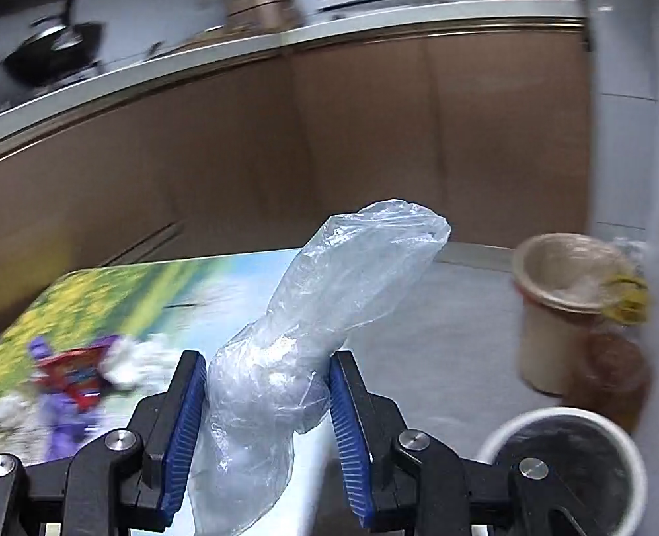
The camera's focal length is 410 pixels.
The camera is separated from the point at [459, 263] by 1288 millimetres.
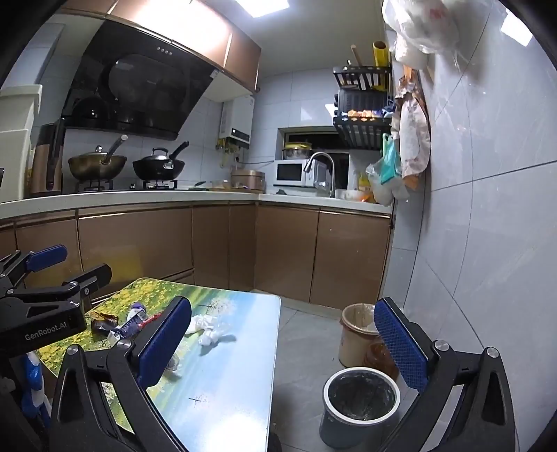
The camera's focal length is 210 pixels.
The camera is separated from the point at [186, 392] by 284 millimetres.
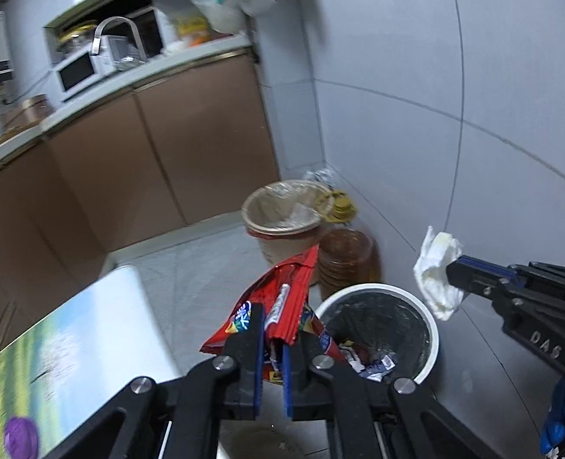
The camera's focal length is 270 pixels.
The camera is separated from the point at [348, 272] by 662 millimetres.
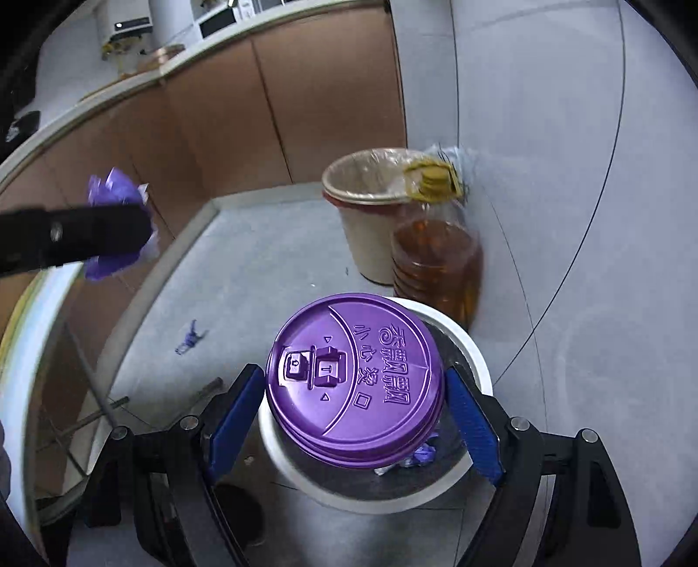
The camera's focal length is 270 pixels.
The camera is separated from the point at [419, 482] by 223 millimetres.
